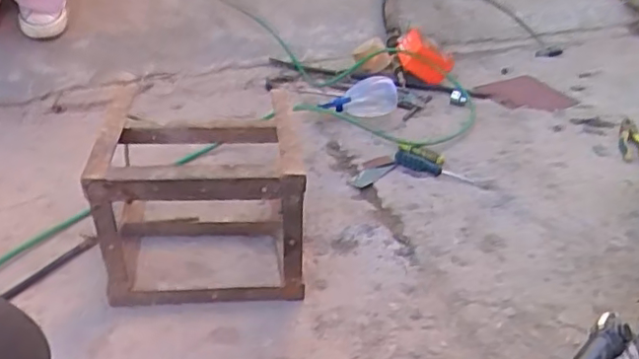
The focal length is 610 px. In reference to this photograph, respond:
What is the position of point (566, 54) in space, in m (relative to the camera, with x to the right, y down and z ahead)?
(0.671, -0.339, 1.652)

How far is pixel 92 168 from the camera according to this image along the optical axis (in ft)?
2.485

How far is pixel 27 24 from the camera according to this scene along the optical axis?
1.414 meters

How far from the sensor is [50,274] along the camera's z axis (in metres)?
0.940

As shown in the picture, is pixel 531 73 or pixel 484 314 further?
pixel 531 73

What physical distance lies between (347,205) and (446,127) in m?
0.375

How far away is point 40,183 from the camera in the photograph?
110.2 cm

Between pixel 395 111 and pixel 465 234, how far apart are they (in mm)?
413

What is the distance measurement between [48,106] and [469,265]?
0.919 metres

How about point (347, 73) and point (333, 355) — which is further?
point (347, 73)

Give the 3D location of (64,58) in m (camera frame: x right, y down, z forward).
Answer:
(-0.610, -0.289, 1.456)

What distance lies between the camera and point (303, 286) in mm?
874

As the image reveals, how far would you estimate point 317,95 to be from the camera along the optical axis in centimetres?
142.9

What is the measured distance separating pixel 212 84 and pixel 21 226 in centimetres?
56.5

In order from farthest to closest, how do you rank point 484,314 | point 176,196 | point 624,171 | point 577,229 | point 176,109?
point 176,109 > point 624,171 > point 577,229 > point 484,314 > point 176,196

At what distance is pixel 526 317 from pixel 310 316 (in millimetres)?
310

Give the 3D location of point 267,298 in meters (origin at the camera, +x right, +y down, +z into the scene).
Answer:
(-0.075, 0.172, 0.881)

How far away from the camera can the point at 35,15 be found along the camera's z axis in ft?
4.579

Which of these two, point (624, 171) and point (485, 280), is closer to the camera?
point (485, 280)

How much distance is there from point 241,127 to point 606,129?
2.810 ft

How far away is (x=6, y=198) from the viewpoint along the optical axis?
3.486 feet

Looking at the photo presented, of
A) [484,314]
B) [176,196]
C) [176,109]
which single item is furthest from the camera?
[176,109]

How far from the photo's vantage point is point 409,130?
131.9 cm
